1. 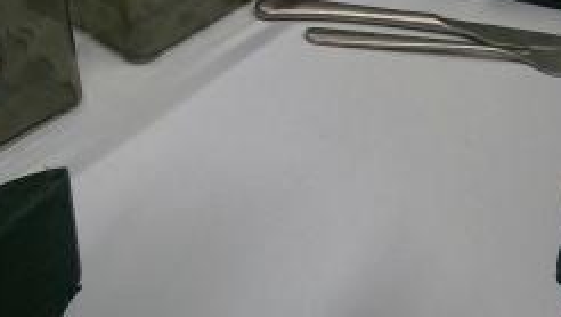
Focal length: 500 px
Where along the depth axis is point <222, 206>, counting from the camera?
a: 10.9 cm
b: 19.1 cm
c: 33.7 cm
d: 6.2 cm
b
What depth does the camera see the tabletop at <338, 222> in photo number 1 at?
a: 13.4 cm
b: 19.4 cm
b
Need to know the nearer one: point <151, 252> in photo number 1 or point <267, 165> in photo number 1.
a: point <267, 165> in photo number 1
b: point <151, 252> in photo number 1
b
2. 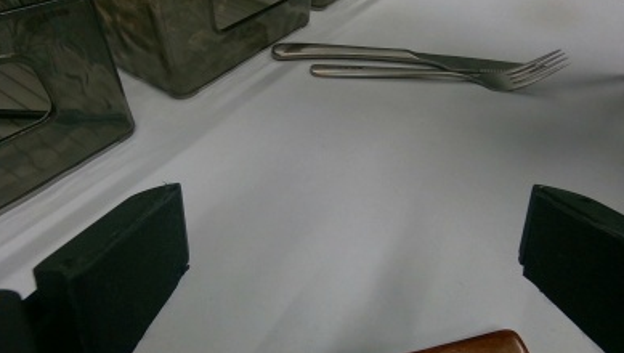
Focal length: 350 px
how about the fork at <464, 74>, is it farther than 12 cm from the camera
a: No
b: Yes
b
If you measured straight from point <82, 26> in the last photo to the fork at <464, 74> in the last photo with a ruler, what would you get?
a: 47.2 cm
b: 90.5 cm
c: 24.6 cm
c
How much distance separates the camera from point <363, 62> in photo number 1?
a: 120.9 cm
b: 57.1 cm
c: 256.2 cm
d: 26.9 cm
d
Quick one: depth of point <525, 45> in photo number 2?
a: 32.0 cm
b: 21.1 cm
a
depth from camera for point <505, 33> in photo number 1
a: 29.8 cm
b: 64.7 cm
a
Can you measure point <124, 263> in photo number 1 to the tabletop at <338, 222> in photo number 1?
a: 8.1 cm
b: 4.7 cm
a
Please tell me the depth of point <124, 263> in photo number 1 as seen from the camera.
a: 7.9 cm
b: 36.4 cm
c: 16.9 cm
c
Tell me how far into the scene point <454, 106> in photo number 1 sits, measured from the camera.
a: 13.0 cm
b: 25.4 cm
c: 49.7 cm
b
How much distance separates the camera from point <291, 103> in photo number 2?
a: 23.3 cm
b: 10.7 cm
a
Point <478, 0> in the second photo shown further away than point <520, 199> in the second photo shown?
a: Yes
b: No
a
